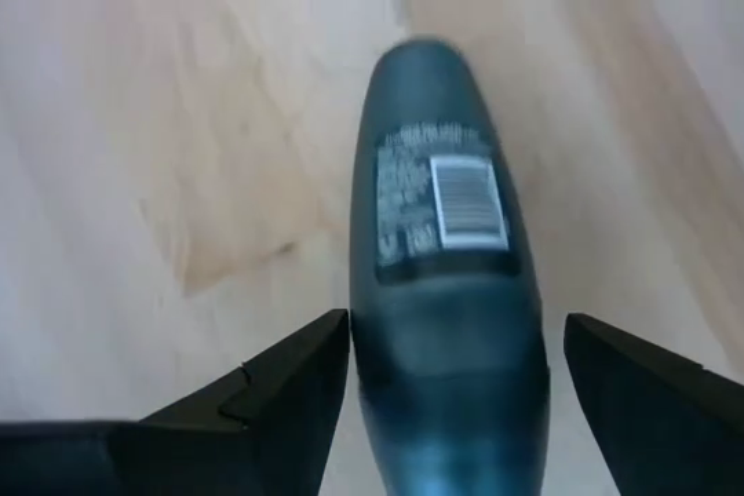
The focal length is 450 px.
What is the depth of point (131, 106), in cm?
12.1
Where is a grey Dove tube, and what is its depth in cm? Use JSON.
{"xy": [452, 369], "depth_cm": 8.6}
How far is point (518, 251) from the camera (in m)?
0.096
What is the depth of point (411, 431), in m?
0.087
